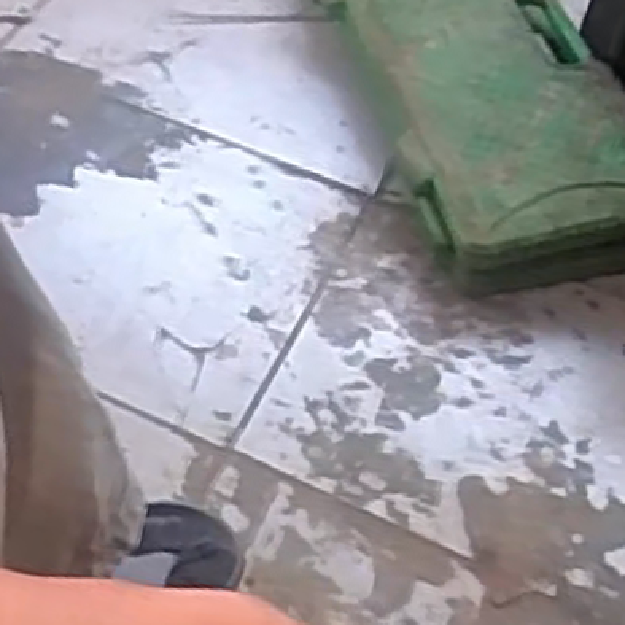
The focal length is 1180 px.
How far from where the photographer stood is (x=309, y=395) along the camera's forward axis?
0.93 meters

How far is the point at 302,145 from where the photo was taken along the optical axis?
3.609 ft

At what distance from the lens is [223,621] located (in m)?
0.25

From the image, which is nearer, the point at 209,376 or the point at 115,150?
the point at 209,376

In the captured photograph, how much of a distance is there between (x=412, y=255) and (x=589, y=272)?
0.475 feet

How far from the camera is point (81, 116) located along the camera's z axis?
110.4cm

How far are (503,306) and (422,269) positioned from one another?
7.4cm

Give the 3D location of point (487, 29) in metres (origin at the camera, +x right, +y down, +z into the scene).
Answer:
(0.164, -0.267, 1.125)

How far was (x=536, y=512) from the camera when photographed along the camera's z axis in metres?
0.88

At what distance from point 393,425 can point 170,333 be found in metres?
0.19

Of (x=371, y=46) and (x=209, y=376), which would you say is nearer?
(x=209, y=376)

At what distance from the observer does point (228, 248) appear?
1.01 meters

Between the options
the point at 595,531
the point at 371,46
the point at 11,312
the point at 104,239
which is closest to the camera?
the point at 11,312

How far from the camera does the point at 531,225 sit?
0.96 meters

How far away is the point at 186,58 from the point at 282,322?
0.34 meters

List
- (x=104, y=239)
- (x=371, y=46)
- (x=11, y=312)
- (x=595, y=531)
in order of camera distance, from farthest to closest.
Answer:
1. (x=371, y=46)
2. (x=104, y=239)
3. (x=595, y=531)
4. (x=11, y=312)

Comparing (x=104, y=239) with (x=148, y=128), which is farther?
(x=148, y=128)

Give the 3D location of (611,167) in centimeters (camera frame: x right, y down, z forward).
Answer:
(24.4, -12.0, 99.9)

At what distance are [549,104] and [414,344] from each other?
0.25m

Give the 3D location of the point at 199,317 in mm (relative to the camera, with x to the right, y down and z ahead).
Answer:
(-92, 4, 960)

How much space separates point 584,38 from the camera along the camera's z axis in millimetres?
1135

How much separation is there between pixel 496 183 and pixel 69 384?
0.56m

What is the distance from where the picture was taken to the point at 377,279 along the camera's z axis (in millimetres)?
1010
